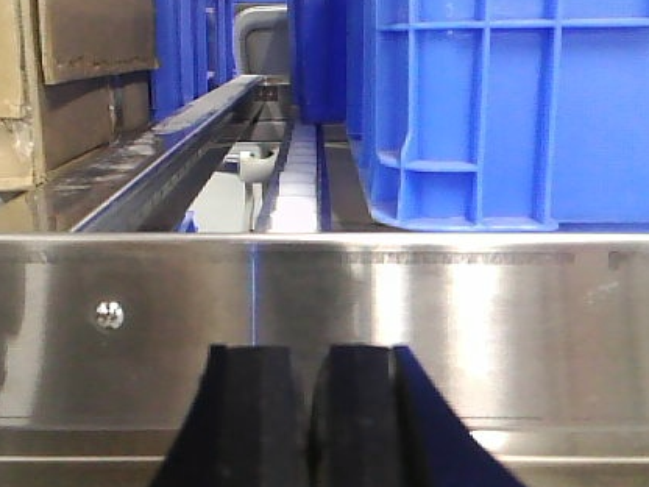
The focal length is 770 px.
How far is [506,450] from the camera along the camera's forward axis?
0.262 m

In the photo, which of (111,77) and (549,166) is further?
(111,77)

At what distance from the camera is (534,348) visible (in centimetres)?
25.8

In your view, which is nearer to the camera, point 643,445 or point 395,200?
point 643,445

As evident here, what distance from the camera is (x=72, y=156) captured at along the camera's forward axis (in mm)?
435

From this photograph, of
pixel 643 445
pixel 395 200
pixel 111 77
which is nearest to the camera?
pixel 643 445

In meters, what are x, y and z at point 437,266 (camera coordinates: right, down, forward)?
(0.038, 0.007, 0.261)

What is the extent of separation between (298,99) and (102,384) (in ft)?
1.649

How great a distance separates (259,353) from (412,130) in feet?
0.644

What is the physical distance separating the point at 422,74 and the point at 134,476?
0.578ft

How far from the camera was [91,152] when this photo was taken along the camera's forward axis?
1.508 ft

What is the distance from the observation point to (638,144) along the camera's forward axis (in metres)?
0.291

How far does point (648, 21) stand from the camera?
274 millimetres

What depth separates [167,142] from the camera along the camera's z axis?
505 millimetres

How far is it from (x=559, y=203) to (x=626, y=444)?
0.088 metres

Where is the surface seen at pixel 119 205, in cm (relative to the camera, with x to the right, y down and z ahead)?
(-9.8, -1.8, 36.5)

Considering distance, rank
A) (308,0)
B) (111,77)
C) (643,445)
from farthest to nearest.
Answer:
(308,0) > (111,77) > (643,445)

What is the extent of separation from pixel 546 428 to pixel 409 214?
0.297 feet

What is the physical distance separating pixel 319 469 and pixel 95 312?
0.177m

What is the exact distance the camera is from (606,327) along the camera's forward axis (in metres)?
0.258

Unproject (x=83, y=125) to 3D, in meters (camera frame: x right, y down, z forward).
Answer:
(-0.144, -0.070, 0.455)

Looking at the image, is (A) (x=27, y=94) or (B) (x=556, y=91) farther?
(A) (x=27, y=94)

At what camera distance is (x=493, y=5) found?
27.9 cm
